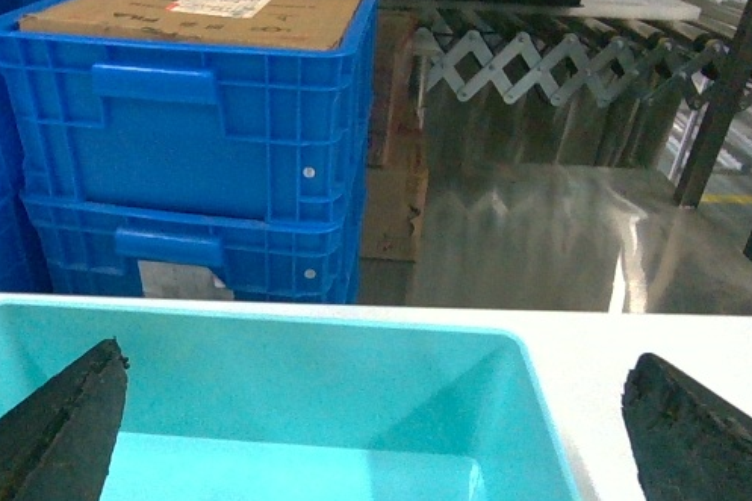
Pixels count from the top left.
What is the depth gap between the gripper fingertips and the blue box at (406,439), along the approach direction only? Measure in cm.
19.0
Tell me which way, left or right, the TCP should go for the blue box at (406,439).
right
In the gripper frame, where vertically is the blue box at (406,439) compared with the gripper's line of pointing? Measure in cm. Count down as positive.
23.9
